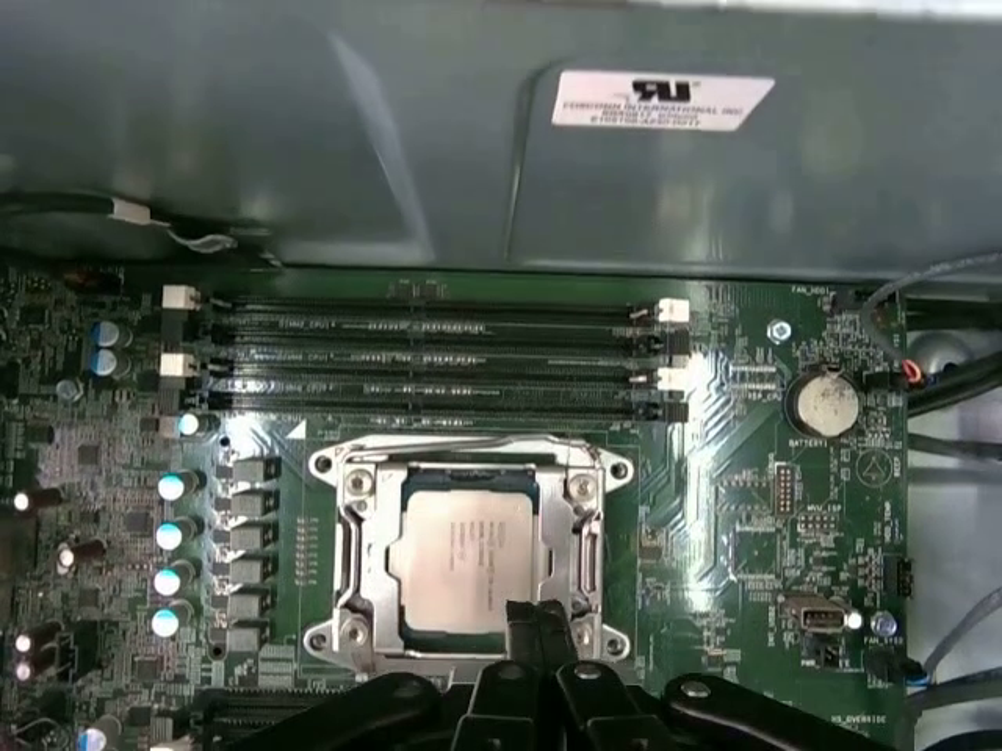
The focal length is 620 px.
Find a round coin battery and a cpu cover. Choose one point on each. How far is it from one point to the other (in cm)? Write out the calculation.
Round coin battery: pixel (825, 402), depth ≈ 19.6 cm
Cpu cover: pixel (581, 532), depth ≈ 19.2 cm
Offset across the image ≈ 8.8 cm
Depth offset = 19.6 − 19.2 = 0.4 cm
Total distance = √(offset across the image² + depth offset²) = √(8.8² + 0.4²) = 8.8 cm
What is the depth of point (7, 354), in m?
0.195
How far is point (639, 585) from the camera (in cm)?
19.8
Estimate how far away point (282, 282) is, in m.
0.199
